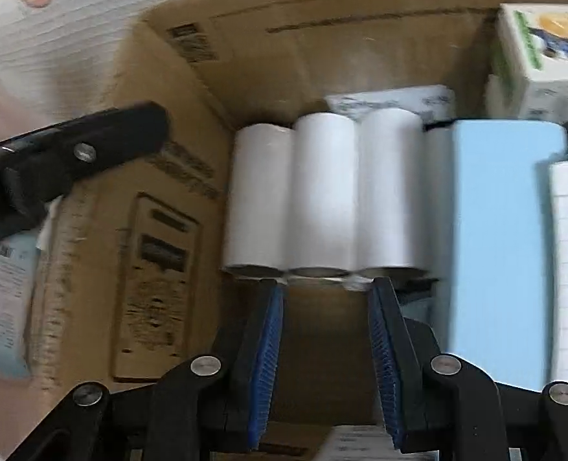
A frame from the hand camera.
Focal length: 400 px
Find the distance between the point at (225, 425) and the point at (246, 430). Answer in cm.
0.4 cm
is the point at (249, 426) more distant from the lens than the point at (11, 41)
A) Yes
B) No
B)
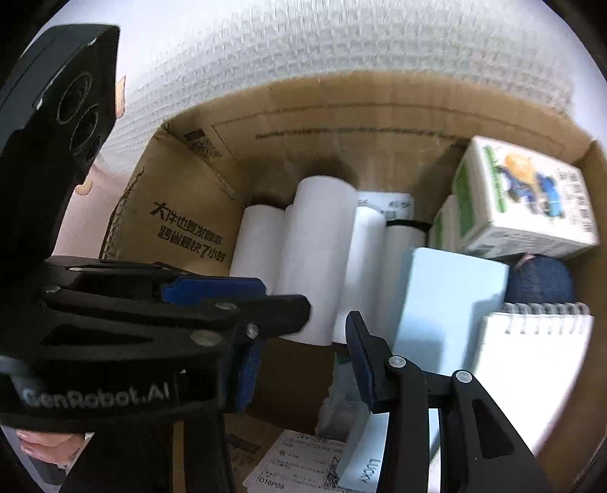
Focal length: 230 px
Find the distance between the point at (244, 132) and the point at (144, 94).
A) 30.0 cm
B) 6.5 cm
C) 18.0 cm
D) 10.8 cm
C)
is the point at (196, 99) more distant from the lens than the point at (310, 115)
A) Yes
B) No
A)
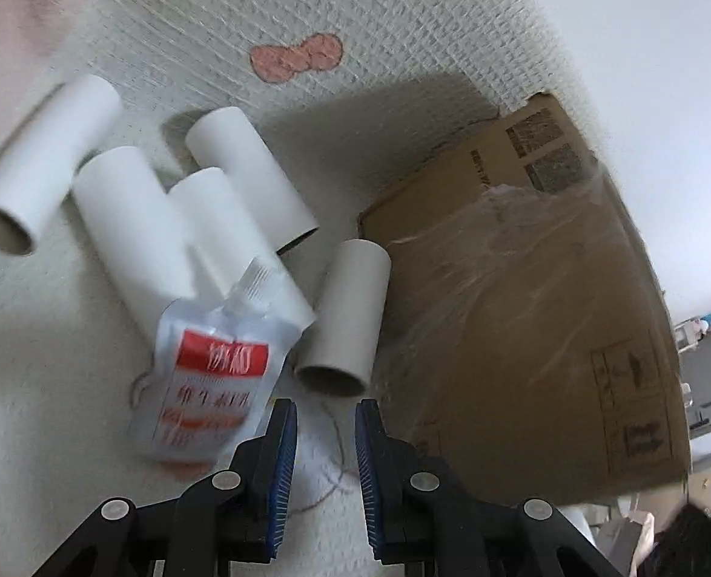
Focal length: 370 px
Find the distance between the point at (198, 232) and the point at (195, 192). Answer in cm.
2.3 cm
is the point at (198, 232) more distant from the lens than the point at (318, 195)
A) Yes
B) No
B)
